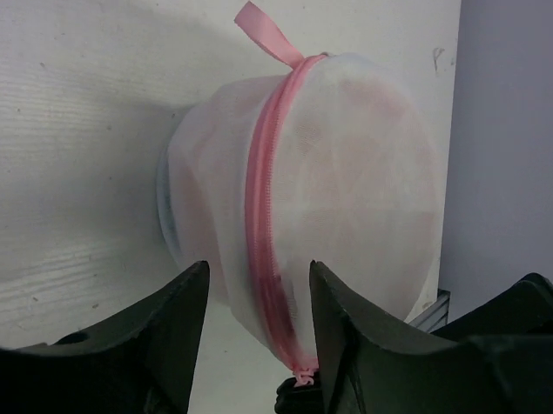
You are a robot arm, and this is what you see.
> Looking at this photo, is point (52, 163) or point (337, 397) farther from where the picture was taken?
point (52, 163)
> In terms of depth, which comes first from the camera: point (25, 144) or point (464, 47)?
point (25, 144)
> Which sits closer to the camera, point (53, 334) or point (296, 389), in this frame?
point (296, 389)
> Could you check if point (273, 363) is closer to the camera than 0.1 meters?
no
